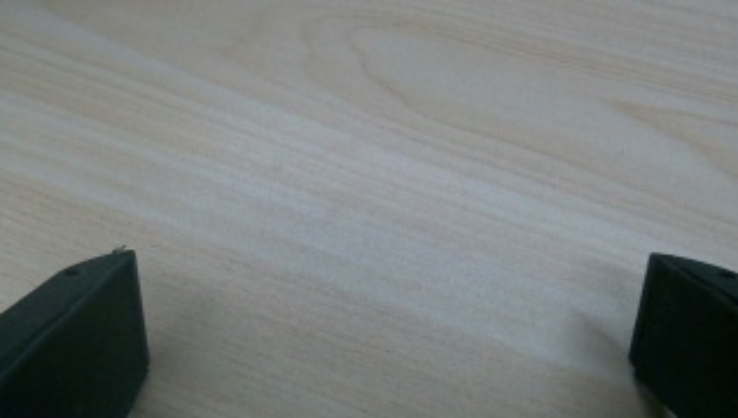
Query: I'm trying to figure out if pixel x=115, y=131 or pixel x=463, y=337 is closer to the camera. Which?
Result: pixel x=463, y=337
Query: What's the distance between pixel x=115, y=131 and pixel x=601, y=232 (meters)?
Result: 0.114 metres
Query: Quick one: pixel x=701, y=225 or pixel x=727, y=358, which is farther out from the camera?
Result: pixel x=701, y=225
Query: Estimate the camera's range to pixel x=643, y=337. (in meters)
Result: 0.087 metres
